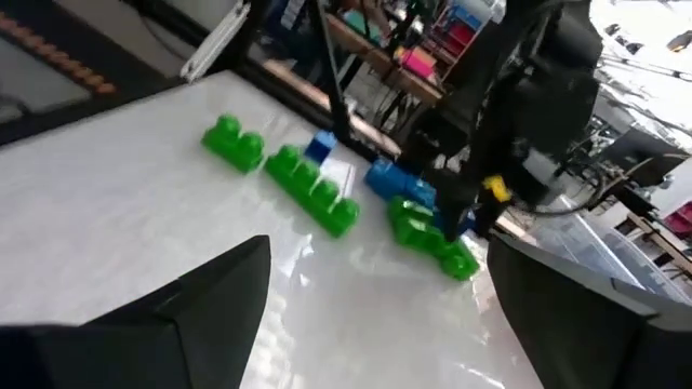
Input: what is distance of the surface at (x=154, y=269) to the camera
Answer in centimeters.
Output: 25.0
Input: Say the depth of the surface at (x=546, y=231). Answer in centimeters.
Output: 55.8
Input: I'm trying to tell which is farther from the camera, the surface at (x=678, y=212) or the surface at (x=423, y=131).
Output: surface at (x=678, y=212)
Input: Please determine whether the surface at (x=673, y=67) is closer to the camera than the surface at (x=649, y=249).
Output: nope
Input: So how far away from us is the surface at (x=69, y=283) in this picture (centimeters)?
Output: 21.3
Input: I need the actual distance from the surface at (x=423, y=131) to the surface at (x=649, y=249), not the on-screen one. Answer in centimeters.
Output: 374.1
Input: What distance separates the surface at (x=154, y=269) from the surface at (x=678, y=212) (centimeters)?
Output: 461.5
